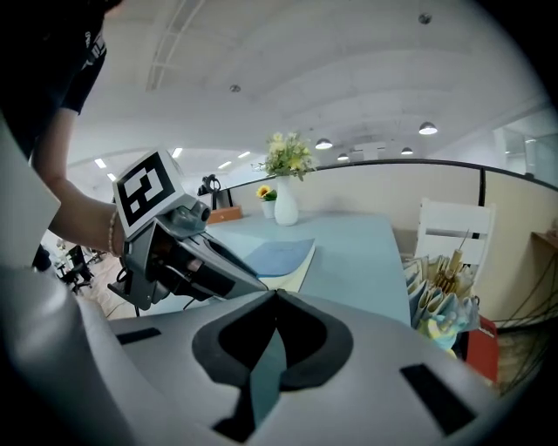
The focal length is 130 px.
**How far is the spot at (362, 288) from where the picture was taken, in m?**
Somewhere near 0.165 m.

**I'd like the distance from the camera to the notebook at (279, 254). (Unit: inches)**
11.3 in from the camera.

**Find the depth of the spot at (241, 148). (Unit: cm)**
I'd estimate 289.1 cm.

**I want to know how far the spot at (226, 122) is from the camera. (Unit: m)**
About 2.377 m from the camera.

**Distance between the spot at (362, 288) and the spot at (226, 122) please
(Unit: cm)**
About 351.3 cm.

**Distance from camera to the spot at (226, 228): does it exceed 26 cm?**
yes

